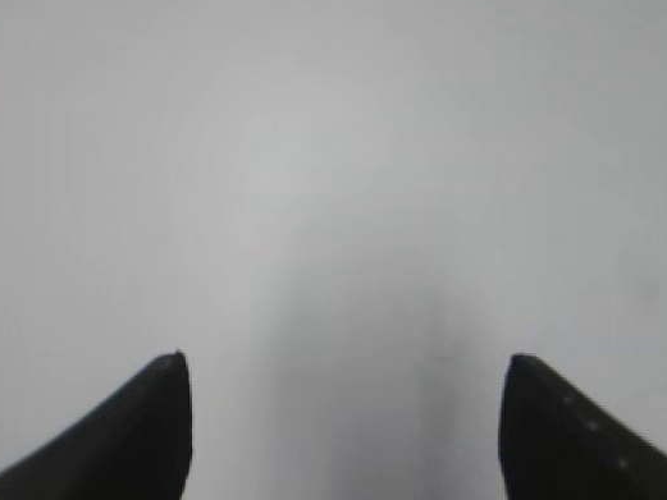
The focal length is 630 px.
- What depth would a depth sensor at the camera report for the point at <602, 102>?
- Its depth is about 0.316m.
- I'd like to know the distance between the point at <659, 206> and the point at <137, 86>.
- Roughly 0.266m.
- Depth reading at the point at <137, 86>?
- Roughly 0.310m.
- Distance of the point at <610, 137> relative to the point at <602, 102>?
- roughly 0.018m
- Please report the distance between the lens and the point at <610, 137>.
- The camera is 0.316m from the point at <610, 137>.
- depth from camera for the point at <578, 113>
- Close to 0.316m.
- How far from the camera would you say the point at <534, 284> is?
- It's roughly 0.315m from the lens.
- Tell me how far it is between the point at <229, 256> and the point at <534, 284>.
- That's roughly 0.152m.
